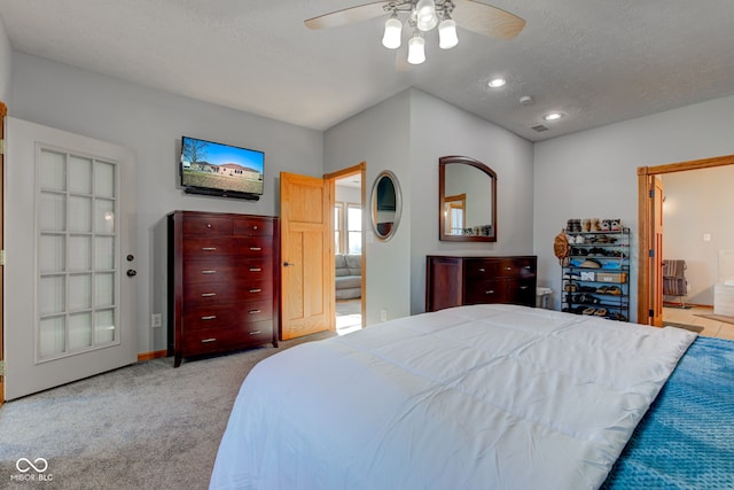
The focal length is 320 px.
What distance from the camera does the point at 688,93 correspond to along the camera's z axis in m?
3.20

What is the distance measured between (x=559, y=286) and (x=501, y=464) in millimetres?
4624

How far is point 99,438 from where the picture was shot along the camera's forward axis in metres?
1.83

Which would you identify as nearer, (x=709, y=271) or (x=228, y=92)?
(x=228, y=92)

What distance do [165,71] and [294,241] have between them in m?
2.03

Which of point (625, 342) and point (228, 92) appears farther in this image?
point (228, 92)

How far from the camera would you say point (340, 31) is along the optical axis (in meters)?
2.35

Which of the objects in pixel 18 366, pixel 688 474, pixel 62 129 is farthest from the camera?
pixel 62 129

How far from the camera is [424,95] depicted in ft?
10.7

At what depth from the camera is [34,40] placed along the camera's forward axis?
2.47m

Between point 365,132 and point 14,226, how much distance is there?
309 centimetres

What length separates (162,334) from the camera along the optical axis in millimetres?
3240

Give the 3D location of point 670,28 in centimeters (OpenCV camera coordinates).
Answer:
(212, -152, 226)

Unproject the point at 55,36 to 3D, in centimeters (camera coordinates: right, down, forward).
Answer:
(-233, -156, 241)

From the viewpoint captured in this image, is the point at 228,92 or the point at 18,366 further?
the point at 228,92

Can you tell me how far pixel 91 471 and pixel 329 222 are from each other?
3.12 m

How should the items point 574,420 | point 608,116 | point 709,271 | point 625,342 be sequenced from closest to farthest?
point 574,420
point 625,342
point 608,116
point 709,271

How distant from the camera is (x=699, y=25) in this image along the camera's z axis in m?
2.23

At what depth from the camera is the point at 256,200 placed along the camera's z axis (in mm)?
3861

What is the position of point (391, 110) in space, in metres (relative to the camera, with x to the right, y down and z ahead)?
(0.26, -1.40, 3.36)

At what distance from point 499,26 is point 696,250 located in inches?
264

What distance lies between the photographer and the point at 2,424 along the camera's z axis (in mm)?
1974

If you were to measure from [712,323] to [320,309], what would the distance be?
17.8ft
